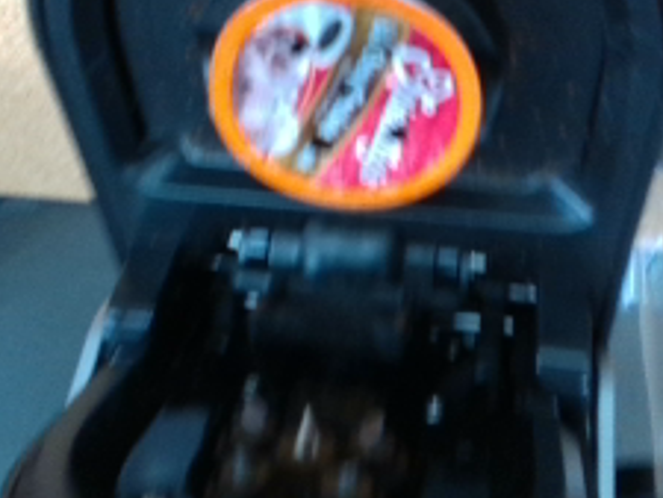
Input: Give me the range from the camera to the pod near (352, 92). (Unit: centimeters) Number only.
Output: 16.1
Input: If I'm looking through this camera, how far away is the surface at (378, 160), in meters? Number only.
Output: 0.172
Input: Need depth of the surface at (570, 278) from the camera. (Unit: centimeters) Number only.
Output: 19.7
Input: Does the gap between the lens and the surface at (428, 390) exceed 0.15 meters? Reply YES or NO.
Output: YES.
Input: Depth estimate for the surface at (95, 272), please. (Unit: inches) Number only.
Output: 23.1
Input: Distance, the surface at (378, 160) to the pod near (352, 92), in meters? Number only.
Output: 0.016
